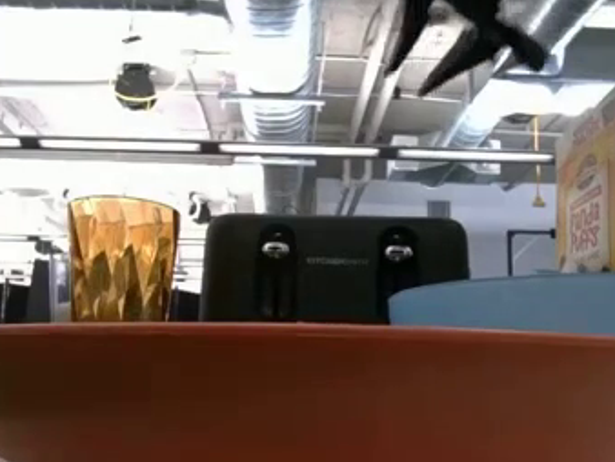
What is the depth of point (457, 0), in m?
0.511
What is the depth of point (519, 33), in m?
0.528
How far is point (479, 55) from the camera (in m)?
0.531
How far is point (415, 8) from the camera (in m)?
0.506
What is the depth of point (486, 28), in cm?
53.8
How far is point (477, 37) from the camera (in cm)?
54.2
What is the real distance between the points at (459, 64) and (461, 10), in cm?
4.5
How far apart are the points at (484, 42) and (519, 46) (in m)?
0.031
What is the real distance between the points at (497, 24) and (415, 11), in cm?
8.3
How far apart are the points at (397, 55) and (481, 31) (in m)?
0.076
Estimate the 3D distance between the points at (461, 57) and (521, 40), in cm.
5.2
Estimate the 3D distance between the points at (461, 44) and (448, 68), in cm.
2.7
